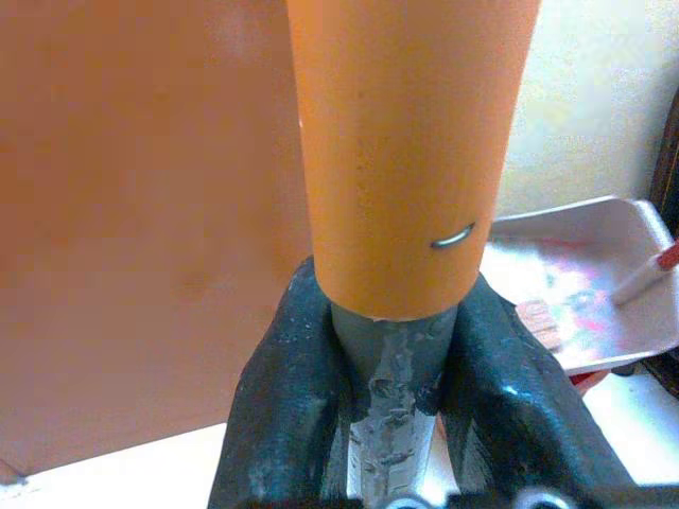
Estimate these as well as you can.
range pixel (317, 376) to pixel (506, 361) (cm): 3
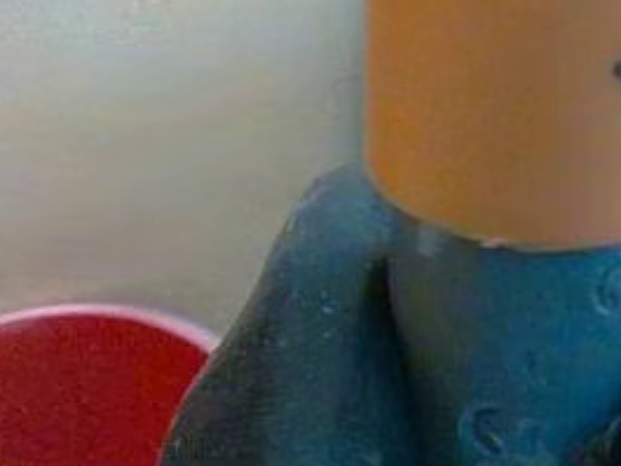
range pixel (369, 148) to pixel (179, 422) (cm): 2
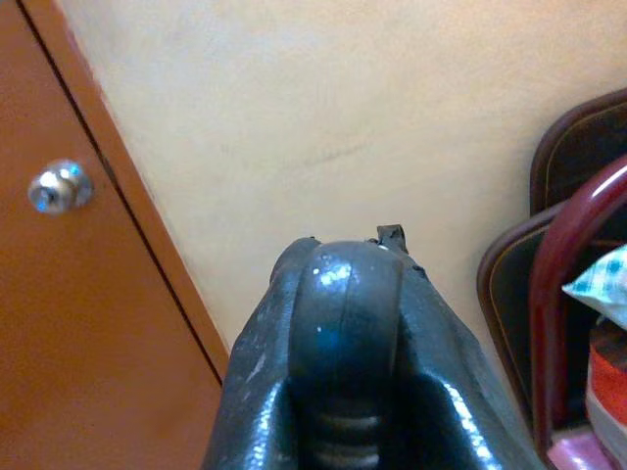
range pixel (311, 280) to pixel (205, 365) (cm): 69
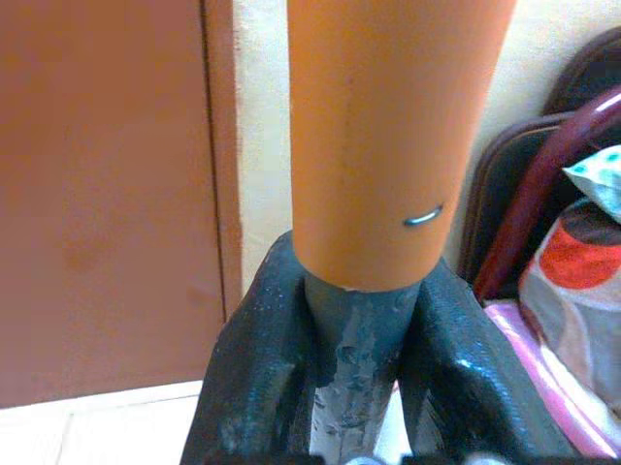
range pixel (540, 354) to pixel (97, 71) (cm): 76
